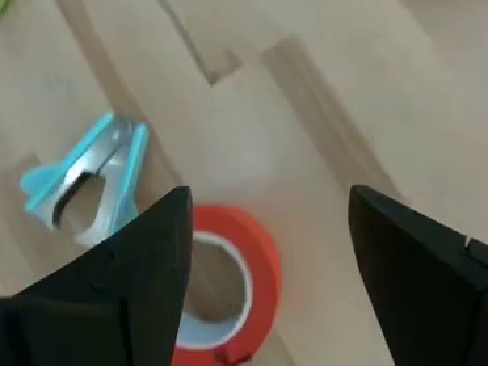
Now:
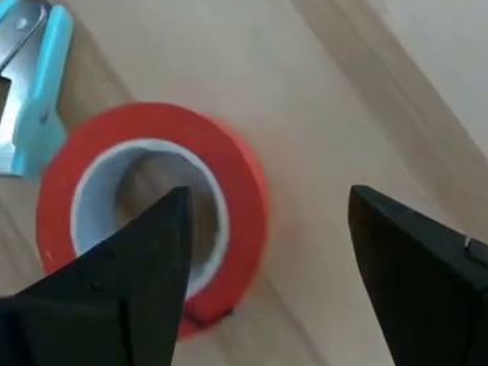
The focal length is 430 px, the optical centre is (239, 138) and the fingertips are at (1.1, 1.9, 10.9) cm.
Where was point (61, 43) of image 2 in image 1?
[140, 150]
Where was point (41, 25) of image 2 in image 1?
[128, 137]
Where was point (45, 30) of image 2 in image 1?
[131, 140]
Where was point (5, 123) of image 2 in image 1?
[101, 211]
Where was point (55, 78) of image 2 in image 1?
[135, 175]
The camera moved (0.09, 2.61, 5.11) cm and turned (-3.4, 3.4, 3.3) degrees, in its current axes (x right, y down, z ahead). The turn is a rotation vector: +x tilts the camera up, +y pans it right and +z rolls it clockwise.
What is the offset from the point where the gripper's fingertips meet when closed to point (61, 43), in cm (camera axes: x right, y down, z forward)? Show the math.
In image 1: (140, 150)
Lens distortion: small
Without the rotation = (140, 150) rotated by (3.4, -3.4, -3.3) degrees = (113, 131)
Disparity in y = 131 − 43 = 88 px
Pixels from centre = 131 − 138 = -7 px
Depth = (focal length × move down − pixels from centre × move ahead) ÷ disparity = (430 × 2.61 − (-7) × 5.11) ÷ 88 = (1122.3 − (-35.77)) ÷ 88 = 1158.07 ÷ 88 = 13.2 cm
Right of the camera = (x − centre x) × depth ÷ focal length = (61 − 239) × 13.2 ÷ 430 = -5.5 cm
Down from the camera = (y − centre y) × depth ÷ focal length = (43 − 138) × 13.2 ÷ 430 = -2.9 cm
From the fingertips = (right, down, depth) − fingertips = (-5.5, -2.9, 13.2) − (1.1, 1.9, 10.9) = (-6.6, -4.8, 2.3) cm
Would closing now pinch that exact spot? no
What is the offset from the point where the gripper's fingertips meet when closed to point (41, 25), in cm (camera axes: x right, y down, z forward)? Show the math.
In image 1: (128, 137)
Lens distortion: small
Without the rotation = (128, 137) rotated by (3.4, -3.4, -3.3) degrees = (100, 118)
Disparity in y = 118 − 25 = 93 px
Pixels from centre = 118 − 138 = -20 px
Depth = (focal length × move down − pixels from centre × move ahead) ÷ disparity = (430 × 2.61 − (-20) × 5.11) ÷ 93 = (1122.3 − (-102.2)) ÷ 93 = 1224.5 ÷ 93 = 13.2 cm
Right of the camera = (x − centre x) × depth ÷ focal length = (41 − 239) × 13.2 ÷ 430 = -6.1 cm
Down from the camera = (y − centre y) × depth ÷ focal length = (25 − 138) × 13.2 ÷ 430 = -3.5 cm
From the fingertips = (right, down, depth) − fingertips = (-6.1, -3.5, 13.2) − (1.1, 1.9, 10.9) = (-7.2, -5.4, 2.3) cm
Would closing now pinch that exact spot? no
